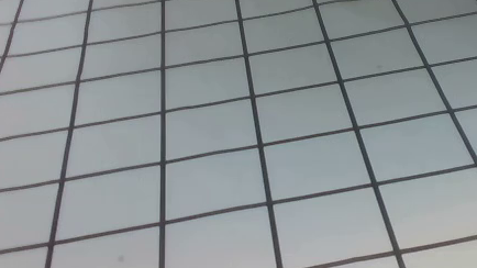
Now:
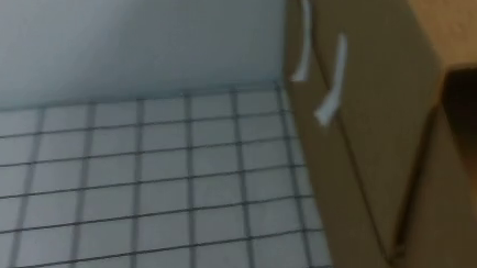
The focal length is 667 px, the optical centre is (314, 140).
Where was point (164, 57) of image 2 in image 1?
out of view
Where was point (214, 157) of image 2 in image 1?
out of view
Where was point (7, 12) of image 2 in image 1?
out of view
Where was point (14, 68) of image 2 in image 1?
out of view
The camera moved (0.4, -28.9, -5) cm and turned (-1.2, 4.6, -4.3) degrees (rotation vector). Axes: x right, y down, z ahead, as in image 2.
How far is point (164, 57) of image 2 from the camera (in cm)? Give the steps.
In image 1: out of view, so can't triangulate
Depth ≈ 66.8 cm
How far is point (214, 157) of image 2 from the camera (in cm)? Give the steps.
In image 1: out of view, so can't triangulate
Depth ≈ 66.1 cm
